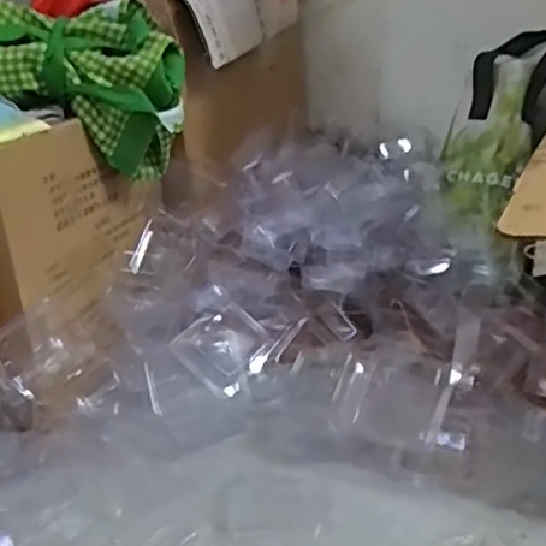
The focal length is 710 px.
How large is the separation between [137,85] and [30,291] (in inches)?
8.59

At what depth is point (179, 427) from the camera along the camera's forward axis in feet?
2.120

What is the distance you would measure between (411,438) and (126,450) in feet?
0.826

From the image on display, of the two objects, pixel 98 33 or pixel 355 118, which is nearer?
pixel 98 33

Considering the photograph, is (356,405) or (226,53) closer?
(356,405)

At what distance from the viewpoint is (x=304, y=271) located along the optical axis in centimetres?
75.2

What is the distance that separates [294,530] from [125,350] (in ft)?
0.822

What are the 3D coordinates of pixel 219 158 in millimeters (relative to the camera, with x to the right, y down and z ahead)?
(-64, -135, 842)

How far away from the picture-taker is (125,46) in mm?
698

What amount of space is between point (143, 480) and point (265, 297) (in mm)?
236

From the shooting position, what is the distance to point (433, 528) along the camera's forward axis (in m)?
0.532

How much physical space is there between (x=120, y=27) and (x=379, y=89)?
0.469 meters

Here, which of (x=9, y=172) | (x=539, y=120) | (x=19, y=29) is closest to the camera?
(x=9, y=172)

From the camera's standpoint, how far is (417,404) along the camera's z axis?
602mm

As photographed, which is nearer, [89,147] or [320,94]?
[89,147]

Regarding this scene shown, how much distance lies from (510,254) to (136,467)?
54.6cm

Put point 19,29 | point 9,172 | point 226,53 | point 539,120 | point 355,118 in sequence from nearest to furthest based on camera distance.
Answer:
point 9,172 → point 19,29 → point 226,53 → point 539,120 → point 355,118

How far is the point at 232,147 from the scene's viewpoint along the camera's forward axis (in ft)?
2.814

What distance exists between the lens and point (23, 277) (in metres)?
0.621

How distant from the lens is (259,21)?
0.899 meters

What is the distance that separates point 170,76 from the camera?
2.247 feet

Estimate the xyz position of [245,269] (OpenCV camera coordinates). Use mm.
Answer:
(-29, -3, 746)

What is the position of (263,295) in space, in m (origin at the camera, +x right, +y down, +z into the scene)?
(-0.010, 0.024, 0.740)
